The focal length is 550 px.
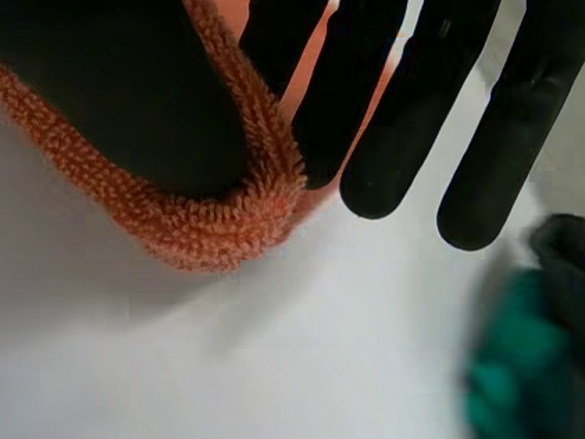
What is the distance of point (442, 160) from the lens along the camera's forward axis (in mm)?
377

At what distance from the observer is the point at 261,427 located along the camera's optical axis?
172mm

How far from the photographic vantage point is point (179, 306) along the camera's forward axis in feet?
0.546

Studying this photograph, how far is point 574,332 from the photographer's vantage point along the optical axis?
286 mm

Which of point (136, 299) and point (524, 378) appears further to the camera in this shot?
point (524, 378)

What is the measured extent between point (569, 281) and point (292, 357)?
0.638ft

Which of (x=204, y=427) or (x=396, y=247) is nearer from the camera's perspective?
(x=204, y=427)

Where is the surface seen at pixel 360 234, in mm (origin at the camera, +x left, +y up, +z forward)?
(-32, -7, 258)

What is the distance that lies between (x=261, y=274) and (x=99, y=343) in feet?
0.228

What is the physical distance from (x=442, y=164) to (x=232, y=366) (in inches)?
9.85

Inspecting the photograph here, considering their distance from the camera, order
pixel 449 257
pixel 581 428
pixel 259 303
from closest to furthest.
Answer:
pixel 259 303 → pixel 581 428 → pixel 449 257

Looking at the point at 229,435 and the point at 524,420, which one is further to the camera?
the point at 524,420

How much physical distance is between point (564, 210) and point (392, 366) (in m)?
0.476

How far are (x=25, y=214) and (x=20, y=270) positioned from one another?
0.050 feet

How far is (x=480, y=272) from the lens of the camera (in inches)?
13.86

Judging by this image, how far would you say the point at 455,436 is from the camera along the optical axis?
25.5cm

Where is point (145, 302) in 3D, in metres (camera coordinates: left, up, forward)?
(0.042, -0.024, 0.158)

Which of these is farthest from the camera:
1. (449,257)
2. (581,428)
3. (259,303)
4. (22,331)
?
(449,257)

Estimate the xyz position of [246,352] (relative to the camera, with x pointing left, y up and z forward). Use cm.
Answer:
(1.5, -4.4, 17.9)

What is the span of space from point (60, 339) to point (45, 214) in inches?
1.31

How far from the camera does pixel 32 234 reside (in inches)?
5.53

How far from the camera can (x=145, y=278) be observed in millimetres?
161

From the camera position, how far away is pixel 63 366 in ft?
0.439
